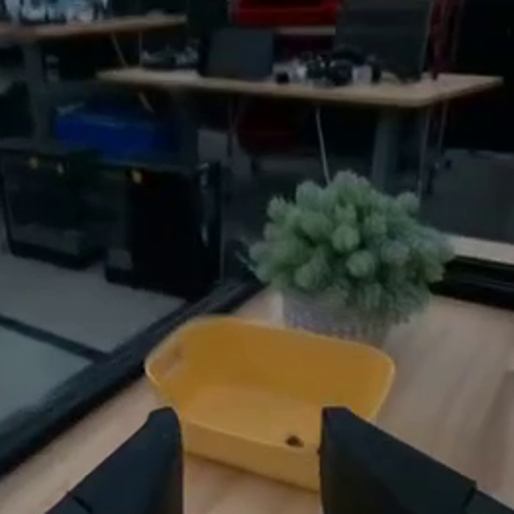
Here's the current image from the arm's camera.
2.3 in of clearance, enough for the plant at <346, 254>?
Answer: No.
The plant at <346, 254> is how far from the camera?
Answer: Roughly 47.6 cm.
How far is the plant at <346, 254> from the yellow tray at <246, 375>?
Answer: Approximately 11.9 cm.
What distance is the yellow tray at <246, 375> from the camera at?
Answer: That's 49.3 cm.
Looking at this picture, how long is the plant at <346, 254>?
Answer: It's 14.1 cm long.
